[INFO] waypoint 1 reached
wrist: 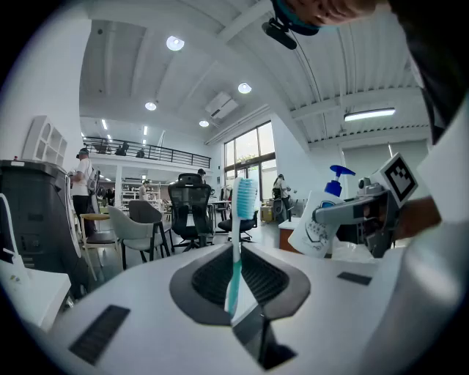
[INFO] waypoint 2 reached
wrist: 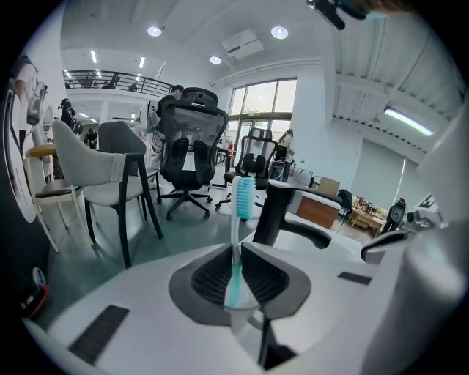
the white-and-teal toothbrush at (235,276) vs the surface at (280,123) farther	the surface at (280,123)
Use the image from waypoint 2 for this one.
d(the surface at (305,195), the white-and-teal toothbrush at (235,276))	1.14 m
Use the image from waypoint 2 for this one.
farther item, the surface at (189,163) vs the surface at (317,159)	the surface at (317,159)
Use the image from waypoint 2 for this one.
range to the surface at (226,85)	4.39 m
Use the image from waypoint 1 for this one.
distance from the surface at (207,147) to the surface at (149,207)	6.53 m
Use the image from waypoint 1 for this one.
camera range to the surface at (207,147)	6.83 m
